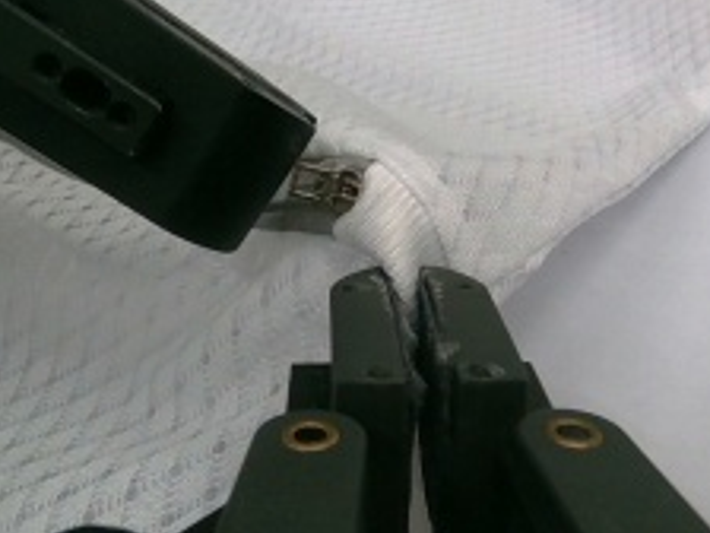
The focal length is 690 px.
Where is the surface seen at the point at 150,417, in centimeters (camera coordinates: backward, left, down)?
(-14.7, 4.4, 3.3)

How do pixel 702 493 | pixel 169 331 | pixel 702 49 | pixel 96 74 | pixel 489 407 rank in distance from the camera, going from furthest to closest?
pixel 702 49 > pixel 169 331 > pixel 702 493 > pixel 96 74 > pixel 489 407

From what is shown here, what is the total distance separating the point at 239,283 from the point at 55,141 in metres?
0.062

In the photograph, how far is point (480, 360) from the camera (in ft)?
0.265

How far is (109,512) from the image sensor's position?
0.128 meters

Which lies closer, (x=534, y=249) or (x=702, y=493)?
(x=702, y=493)

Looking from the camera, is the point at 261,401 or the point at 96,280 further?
the point at 96,280

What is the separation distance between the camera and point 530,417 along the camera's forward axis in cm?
7.5

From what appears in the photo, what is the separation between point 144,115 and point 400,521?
7.2 cm

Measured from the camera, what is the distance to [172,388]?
0.152 meters

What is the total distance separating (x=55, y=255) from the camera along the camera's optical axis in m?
0.180

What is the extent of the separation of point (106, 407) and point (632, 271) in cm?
13.5

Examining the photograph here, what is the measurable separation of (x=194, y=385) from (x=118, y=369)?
21 millimetres

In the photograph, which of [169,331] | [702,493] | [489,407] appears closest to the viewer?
[489,407]

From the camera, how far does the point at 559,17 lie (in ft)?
0.871

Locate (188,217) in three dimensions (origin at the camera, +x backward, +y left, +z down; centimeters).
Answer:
(-11.7, 2.8, -0.8)

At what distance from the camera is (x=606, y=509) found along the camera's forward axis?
0.060m

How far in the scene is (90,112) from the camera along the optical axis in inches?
4.28

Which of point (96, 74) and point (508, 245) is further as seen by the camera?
point (508, 245)

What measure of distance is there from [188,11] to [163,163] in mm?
180

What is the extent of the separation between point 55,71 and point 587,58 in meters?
0.194

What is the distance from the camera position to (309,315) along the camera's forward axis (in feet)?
0.507

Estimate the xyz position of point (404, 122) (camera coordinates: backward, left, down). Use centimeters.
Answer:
(-22.2, -1.6, -4.6)
